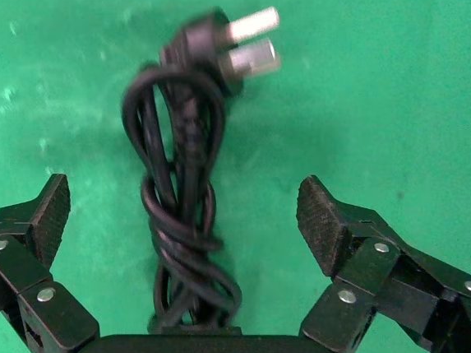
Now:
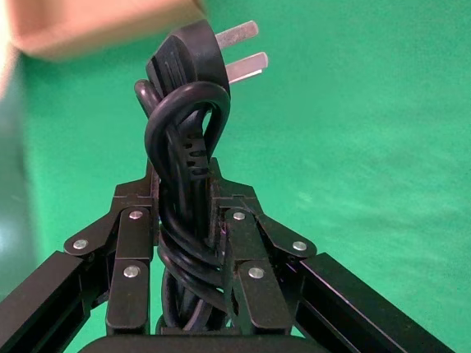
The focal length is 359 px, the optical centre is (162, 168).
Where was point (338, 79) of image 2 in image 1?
out of view
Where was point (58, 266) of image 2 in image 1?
on the gripper
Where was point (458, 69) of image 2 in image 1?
out of view
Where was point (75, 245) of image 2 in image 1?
on the gripper
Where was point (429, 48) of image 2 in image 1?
out of view
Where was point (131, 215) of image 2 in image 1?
on the gripper
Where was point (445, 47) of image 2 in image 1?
out of view
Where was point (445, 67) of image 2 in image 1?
out of view
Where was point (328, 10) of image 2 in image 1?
out of view
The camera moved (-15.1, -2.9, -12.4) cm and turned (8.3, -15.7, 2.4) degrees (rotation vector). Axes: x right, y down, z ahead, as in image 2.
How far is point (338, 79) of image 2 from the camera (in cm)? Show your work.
Same point in image 1: out of view, so can't triangulate
Depth ≈ 30.6 cm
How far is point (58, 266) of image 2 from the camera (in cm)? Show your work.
Same point in image 1: it moves with the camera, so can't triangulate
Depth ≈ 10.0 cm
